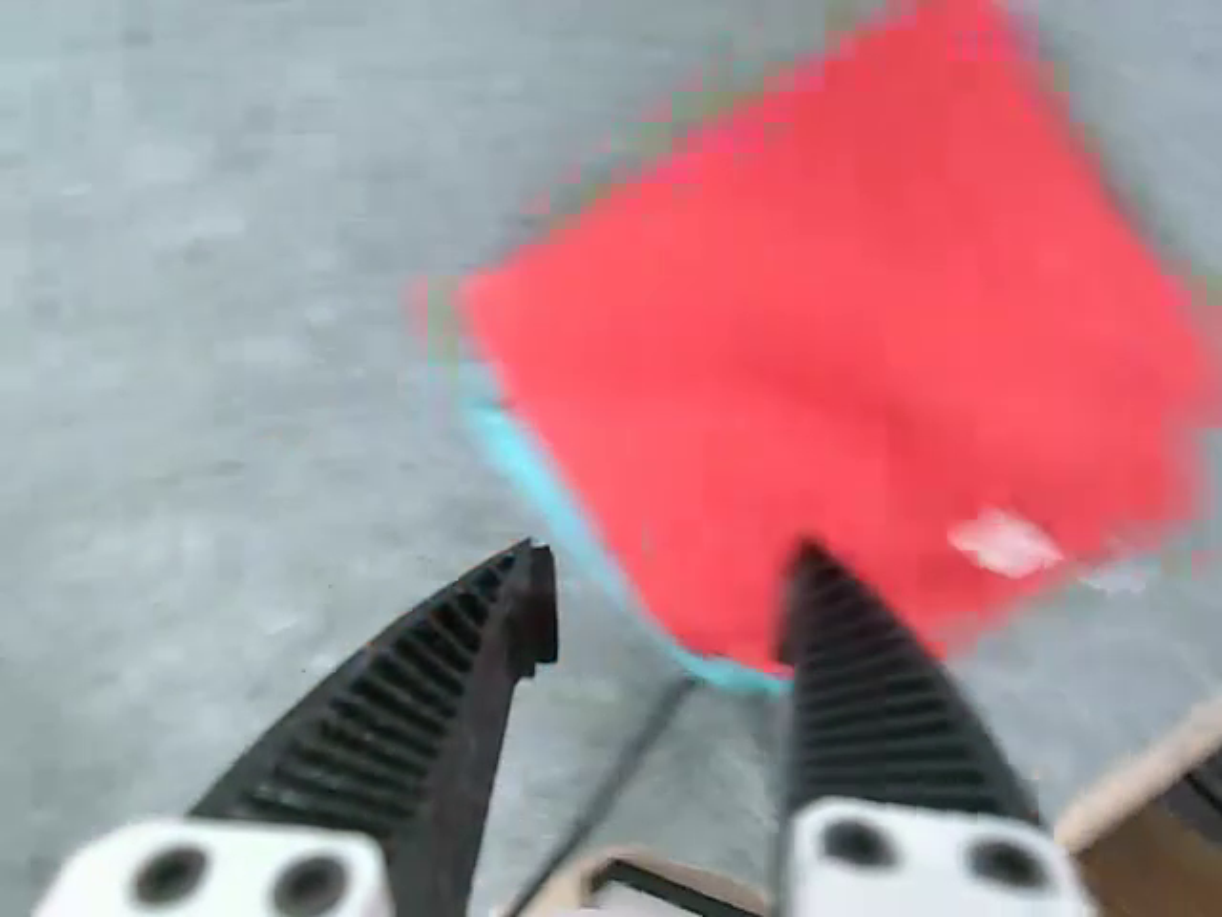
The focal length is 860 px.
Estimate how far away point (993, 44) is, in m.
0.257
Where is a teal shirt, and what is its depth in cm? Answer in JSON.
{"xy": [556, 499], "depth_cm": 28.0}
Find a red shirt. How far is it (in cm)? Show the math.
Pixel: (842, 363)
Opposite edges: (578, 553), (1117, 209)
Apparent span = √((1117 − 578)² + (553 − 209)²) = 639 px
Real span ≈ 19.5 cm
Distance from the camera = focal length × real span ÷ apparent span = 860 × 19.5 ÷ 639 = 26.2 cm
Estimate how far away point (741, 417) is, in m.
0.269
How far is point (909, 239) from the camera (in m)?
0.262
